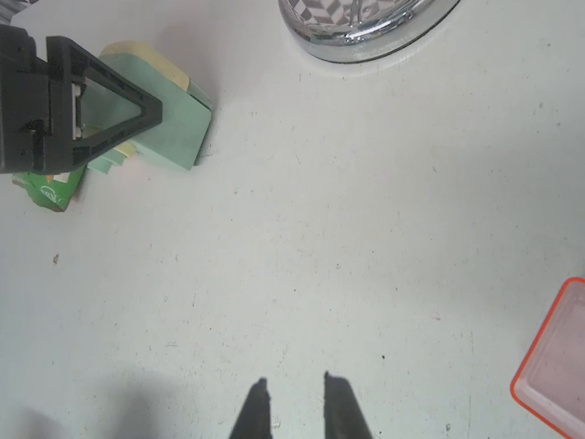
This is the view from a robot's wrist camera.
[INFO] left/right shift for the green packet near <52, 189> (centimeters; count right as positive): -21.0
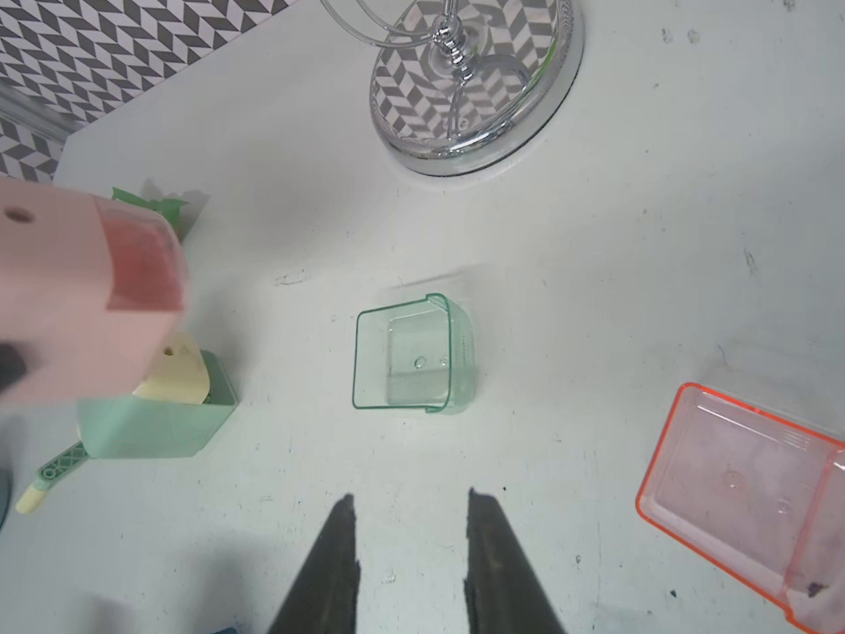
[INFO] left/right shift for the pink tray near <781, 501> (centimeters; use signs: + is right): 14.1
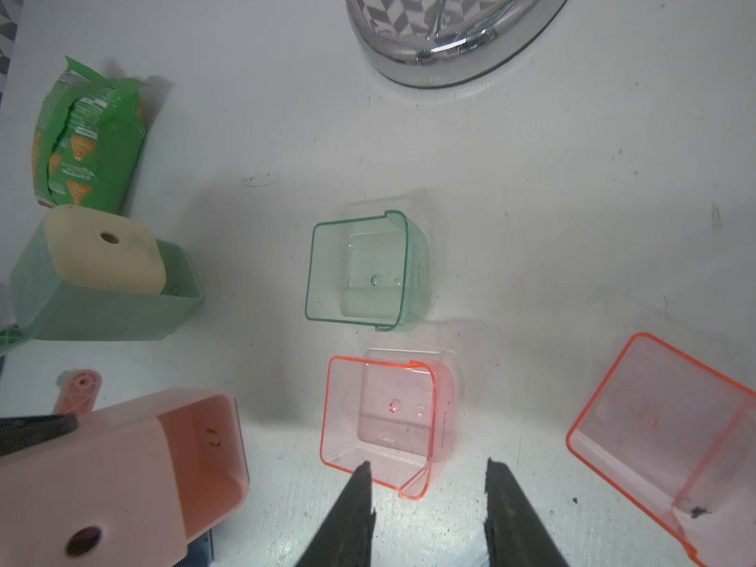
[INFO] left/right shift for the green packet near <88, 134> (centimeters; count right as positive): -27.5
